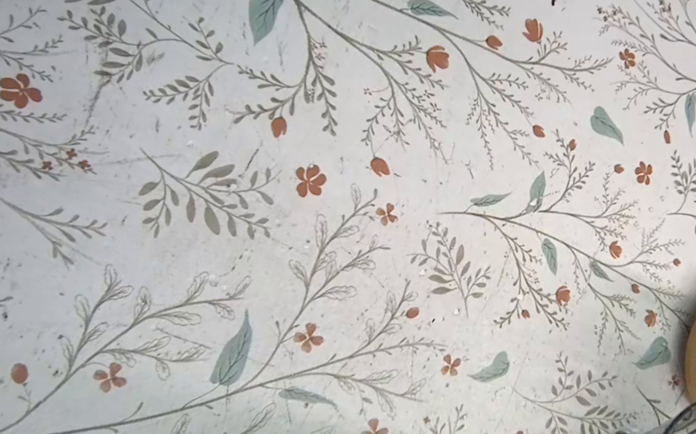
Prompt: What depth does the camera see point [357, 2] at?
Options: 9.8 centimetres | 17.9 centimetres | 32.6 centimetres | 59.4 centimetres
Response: 32.6 centimetres

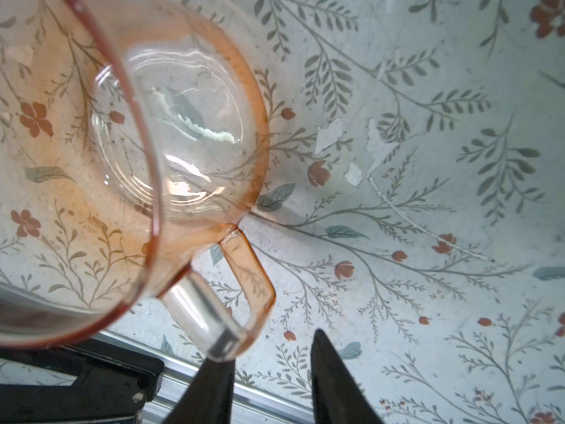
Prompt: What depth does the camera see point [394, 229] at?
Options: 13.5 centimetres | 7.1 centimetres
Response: 13.5 centimetres

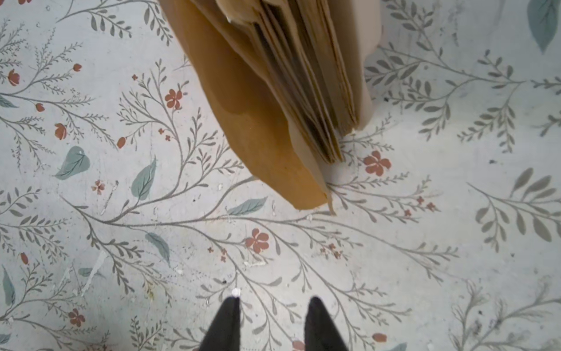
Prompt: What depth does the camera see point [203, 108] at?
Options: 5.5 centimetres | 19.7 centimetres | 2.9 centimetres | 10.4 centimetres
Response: 19.7 centimetres

